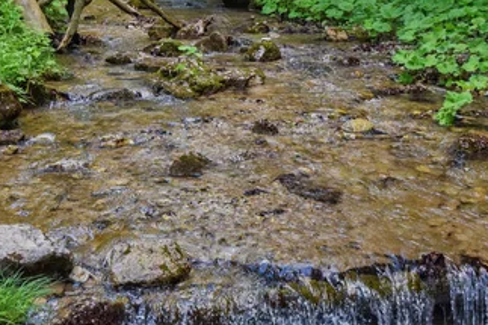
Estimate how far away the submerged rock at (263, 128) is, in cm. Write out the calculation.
Edge pixels: (251, 127), (279, 129)
Real span ≈ 31.4 cm
Apparent span = √((279 - 251)² + (129 - 127)²) = 28 px
Focal length ≈ 570 px
Depth = focal length × real span / apparent span = 570 × 31.4 / 28 = 639.2 cm
